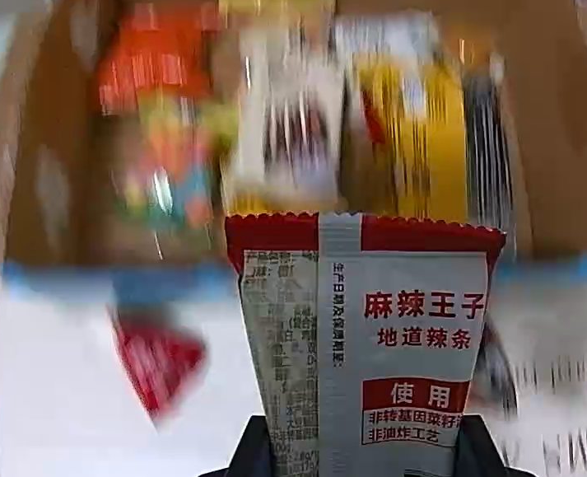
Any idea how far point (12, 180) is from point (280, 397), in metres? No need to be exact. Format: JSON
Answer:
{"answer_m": 0.20}
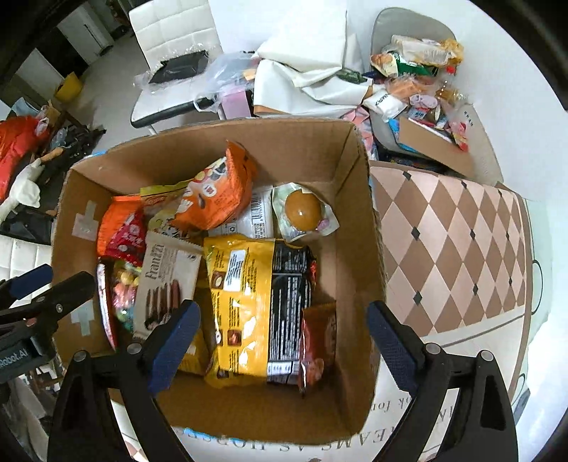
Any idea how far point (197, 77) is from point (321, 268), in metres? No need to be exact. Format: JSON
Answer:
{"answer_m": 0.90}
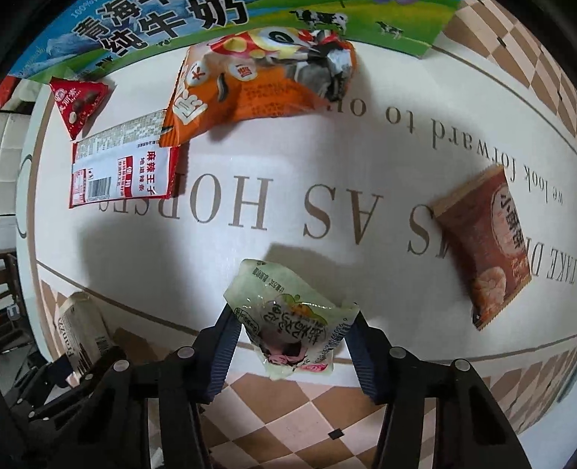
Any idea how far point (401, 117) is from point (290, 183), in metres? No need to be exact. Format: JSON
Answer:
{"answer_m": 0.07}
